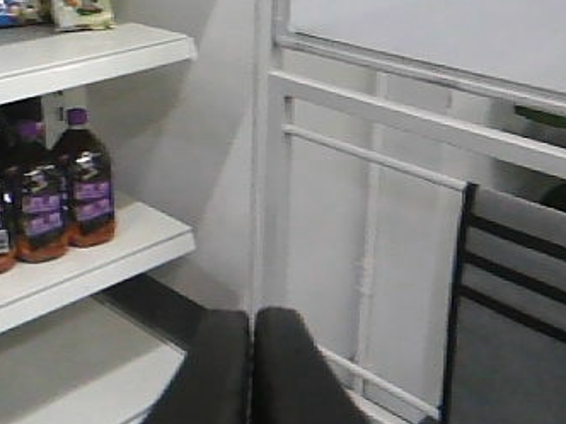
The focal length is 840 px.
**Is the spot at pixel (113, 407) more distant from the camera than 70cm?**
Yes.

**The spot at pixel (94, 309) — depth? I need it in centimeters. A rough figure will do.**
156

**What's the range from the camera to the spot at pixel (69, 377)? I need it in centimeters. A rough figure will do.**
138

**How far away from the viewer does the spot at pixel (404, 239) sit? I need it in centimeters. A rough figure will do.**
128

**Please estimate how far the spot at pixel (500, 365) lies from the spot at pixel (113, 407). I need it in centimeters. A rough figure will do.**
71

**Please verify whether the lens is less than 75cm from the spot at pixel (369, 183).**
No.

